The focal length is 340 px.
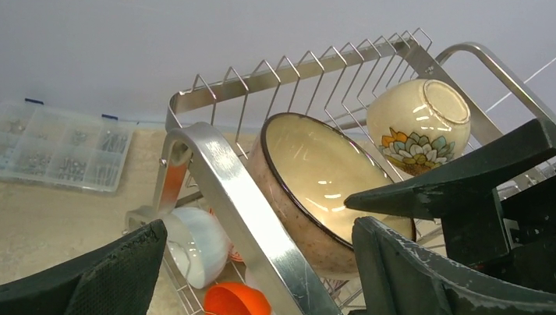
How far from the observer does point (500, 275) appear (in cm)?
18.7

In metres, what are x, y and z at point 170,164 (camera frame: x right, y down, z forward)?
(-0.076, 0.005, 0.239)

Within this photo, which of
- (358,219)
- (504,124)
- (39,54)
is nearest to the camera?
(358,219)

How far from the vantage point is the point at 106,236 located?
0.532 meters

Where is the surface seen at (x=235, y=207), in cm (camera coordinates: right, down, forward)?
(-2.3, 2.7, 18.0)

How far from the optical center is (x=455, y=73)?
29.98 inches

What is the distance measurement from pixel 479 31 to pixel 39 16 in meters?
0.765

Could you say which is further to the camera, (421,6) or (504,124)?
(504,124)

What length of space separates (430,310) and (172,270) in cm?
49.4

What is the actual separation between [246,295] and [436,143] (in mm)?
297

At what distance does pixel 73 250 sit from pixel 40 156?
16.0cm

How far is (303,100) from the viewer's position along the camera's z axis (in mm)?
734

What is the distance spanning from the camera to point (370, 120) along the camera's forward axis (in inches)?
14.52

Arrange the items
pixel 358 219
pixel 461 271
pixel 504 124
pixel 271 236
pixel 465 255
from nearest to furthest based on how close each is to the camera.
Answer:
pixel 461 271 → pixel 358 219 → pixel 271 236 → pixel 465 255 → pixel 504 124

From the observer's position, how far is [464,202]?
21.3 cm

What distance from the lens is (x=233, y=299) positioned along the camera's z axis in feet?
1.451

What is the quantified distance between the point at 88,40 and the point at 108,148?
0.570ft

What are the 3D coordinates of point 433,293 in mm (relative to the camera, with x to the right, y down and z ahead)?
(37, 33, 79)

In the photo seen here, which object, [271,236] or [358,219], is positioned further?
[271,236]

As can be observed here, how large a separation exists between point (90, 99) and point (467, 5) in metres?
0.701

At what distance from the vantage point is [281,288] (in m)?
0.168

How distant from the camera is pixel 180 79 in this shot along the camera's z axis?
0.610 metres

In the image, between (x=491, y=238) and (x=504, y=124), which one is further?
(x=504, y=124)
